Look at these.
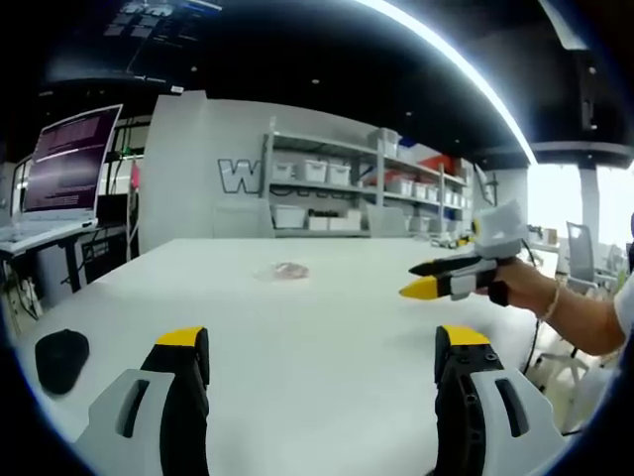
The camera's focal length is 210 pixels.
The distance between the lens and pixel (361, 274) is 0.55 meters.
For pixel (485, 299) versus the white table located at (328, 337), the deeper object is pixel (485, 299).
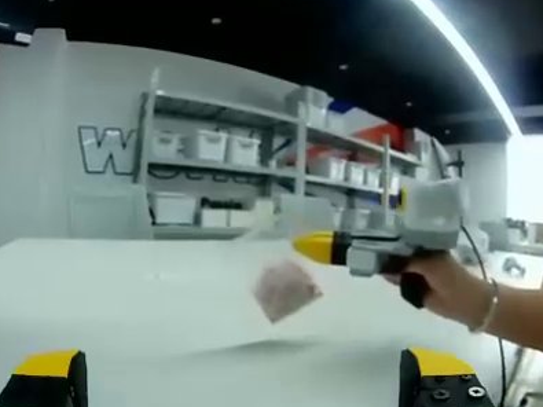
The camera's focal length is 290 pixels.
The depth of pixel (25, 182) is 2.25 meters.
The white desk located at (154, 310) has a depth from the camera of 0.40 meters.
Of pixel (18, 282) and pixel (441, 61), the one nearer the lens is pixel (18, 282).
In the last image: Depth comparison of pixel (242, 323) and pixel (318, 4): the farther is pixel (318, 4).
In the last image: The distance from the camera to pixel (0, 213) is 2.05 meters.
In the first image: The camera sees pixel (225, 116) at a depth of 2.70 meters.
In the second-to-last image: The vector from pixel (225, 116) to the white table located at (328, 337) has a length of 3.57 meters.
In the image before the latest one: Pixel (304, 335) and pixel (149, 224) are 3.30 meters apart.
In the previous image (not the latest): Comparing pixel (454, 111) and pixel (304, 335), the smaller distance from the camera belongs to pixel (304, 335).
